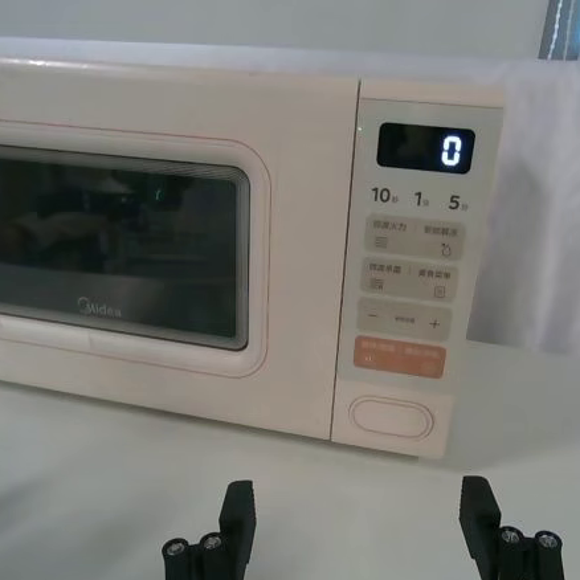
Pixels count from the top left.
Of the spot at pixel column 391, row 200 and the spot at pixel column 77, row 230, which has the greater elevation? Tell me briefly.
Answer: It's the spot at pixel column 391, row 200.
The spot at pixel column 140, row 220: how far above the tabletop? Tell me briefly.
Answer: Its height is 155 millimetres.
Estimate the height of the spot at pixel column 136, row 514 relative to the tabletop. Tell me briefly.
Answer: It's 0 millimetres up.
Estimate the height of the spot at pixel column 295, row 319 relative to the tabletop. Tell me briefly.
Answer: Its height is 103 millimetres.
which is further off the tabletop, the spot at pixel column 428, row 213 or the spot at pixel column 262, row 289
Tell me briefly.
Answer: It's the spot at pixel column 428, row 213.
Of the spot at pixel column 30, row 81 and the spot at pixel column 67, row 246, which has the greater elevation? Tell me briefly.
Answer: The spot at pixel column 30, row 81 is higher.
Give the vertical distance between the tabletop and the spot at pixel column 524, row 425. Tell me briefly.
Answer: It's 0 millimetres up.
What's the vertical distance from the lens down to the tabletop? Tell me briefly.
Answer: The camera is at 242 millimetres.
